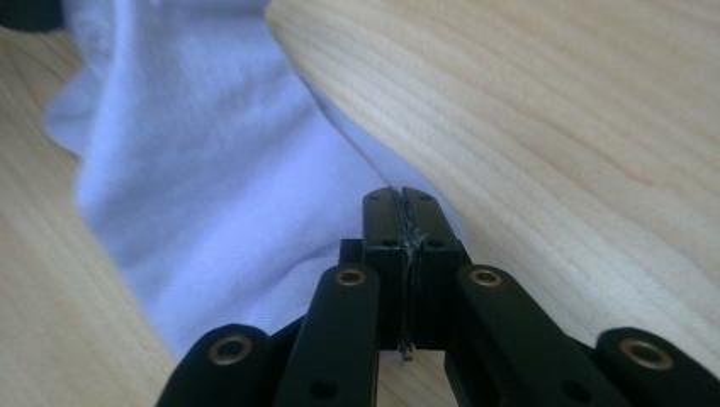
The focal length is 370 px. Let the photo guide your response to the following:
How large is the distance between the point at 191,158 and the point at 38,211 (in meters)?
0.07

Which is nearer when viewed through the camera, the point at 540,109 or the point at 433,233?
the point at 433,233

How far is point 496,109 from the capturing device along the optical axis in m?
0.15

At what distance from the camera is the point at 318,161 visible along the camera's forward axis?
13.4 cm

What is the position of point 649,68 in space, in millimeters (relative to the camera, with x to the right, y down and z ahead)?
(119, -55, 149)

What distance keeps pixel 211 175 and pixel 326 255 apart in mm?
51

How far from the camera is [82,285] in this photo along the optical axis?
5.47 inches

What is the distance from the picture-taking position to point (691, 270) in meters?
0.13

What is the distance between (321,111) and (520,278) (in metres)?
0.10

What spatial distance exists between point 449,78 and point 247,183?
0.304 ft

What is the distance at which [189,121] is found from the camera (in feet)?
0.46

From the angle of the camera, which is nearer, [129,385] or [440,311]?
[440,311]

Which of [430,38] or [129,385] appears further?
[430,38]

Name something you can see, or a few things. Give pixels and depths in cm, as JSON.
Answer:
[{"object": "sock", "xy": [230, 195], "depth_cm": 13.0}]

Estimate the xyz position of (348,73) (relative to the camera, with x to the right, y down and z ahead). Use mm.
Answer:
(-4, -56, 158)

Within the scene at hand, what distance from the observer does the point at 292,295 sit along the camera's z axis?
11.1 cm

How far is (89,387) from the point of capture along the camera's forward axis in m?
0.13

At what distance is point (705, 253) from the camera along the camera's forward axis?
127 mm
